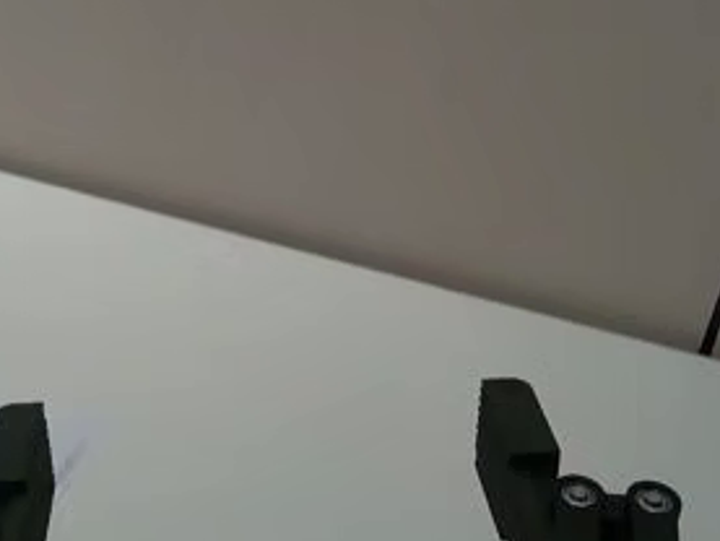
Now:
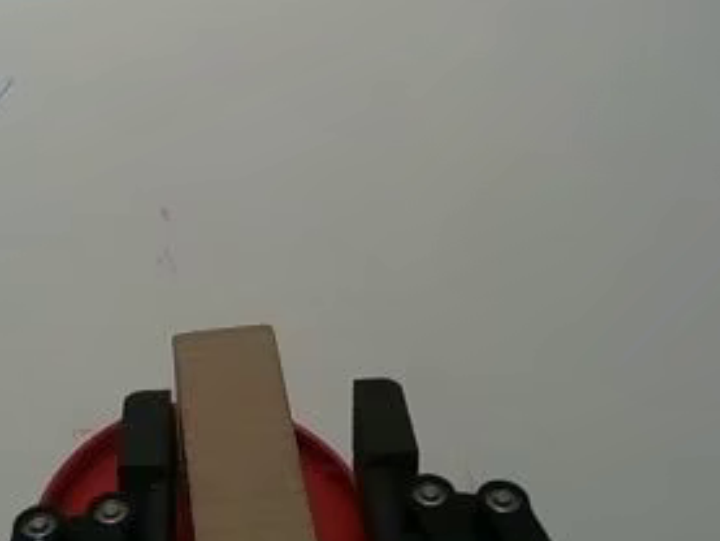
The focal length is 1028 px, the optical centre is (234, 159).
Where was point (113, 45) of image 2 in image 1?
[178, 389]
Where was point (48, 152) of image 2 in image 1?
[131, 491]
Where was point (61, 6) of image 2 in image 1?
[133, 351]
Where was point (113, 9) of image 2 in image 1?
[176, 354]
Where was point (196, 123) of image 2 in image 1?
[250, 465]
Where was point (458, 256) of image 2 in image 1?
out of view
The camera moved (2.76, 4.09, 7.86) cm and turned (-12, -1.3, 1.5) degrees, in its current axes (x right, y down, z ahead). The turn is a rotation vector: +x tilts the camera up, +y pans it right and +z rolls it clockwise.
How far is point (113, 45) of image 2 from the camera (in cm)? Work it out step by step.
Match in image 1: (178, 389)
Lens distortion: small
With the camera's turn undone = (178, 389) rotated by (12, 1.3, -1.5) degrees = (206, 171)
Disparity in y = 171 − 45 = 126 px
Pixels from centre = 171 − 159 = 12 px
Depth = (focal length × move down − pixels from centre × move ahead) ÷ disparity = (1028 × 4.09 − 12 × 7.86) ÷ 126 = (4204.52 − 94.32) ÷ 126 = 4110.2 ÷ 126 = 32.6 cm
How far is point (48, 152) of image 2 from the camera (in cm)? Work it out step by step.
Match in image 1: (131, 491)
Lens distortion: small
With the camera's turn undone = (131, 491) rotated by (12, 1.3, -1.5) degrees = (164, 267)
Disparity in x = 164 − 48 = 116 px
Pixels from centre = 164 − 234 = -70 px
Depth = (focal length × move right − pixels from centre × move ahead) ÷ disparity = (1028 × 2.76 − (-70) × 7.86) ÷ 116 = (2837.28 − (-550.2)) ÷ 116 = 3387.48 ÷ 116 = 29.2 cm
